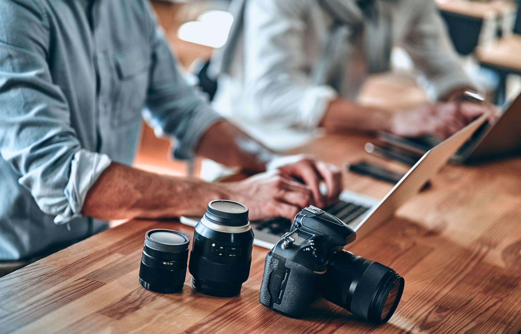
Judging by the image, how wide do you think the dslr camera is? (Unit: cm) 12.1 centimeters.
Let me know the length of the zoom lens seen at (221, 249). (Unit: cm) 11.1 centimeters.
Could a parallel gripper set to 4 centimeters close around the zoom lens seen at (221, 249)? Nope.
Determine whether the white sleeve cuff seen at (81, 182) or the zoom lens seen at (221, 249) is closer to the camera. The zoom lens.
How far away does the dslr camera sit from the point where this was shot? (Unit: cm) 98.9 centimeters.
